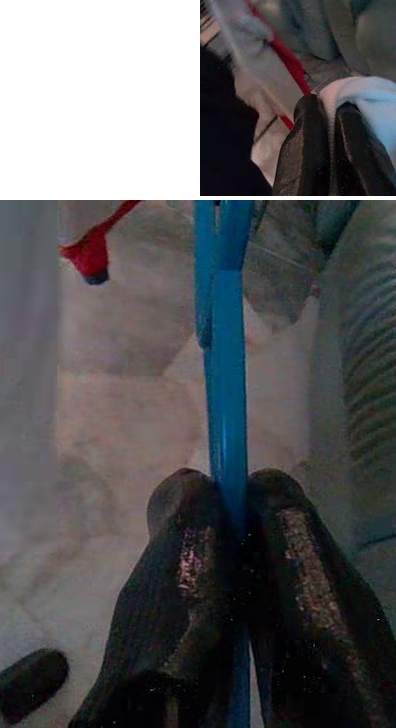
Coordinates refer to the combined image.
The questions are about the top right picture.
Input: Report the point-to-point distance between the surface at (368, 134) and the white cloth @ (384, 118). Answer in inches. A rough figure will do. Say it as you would aloud.
Output: one inch
Input: The surface at (273, 48) is how far from the surface at (332, 121) in inches? A rough figure will do. Say it as you would aloud.
Output: sixteen inches
Input: I'd like the distance from the camera to the white cloth @ (384, 118). Answer in inches. A rough figure will do. Say it as you would aloud.
Output: three inches
Input: Need to know how much deeper the surface at (317, 41) is than the surface at (336, 142). Answer in inches. A rough figure will do. Say it as you would aloud.
Output: thirty-five inches
Input: What is the distance between the surface at (336, 142) and the surface at (317, 41), measured point to point in inches? A rough figure will do. Say it as you would aloud.
Output: thirty-seven inches
Input: is the surface at (273, 48) more distant from the lens than the surface at (304, 30)
(yes/no)
Output: no
Input: Give me the range from the camera to the surface at (332, 121). Answer in inches. A rough figure will do. Say it as you would aloud.
Output: three inches
Input: How far are the surface at (304, 30) and the surface at (301, 130) from each other in inches? A rough figure will do. Say it as you would aloud.
Output: thirty-eight inches
